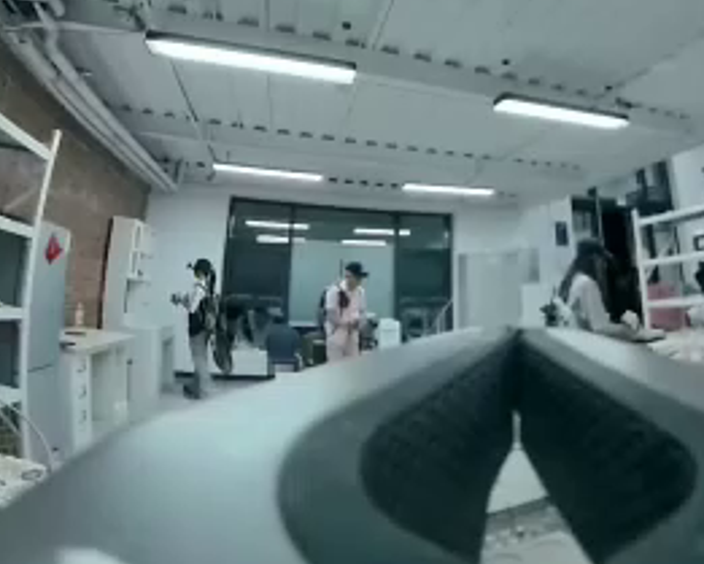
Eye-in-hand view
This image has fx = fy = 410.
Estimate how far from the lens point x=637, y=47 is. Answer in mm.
roughly 1973 mm

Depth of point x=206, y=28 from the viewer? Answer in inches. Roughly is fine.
roughly 95 in

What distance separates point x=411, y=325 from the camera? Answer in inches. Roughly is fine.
roughly 255 in

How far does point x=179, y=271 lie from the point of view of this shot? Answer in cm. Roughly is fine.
roughly 600 cm

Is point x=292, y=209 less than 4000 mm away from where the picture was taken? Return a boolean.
false

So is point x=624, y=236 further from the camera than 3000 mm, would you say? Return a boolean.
true

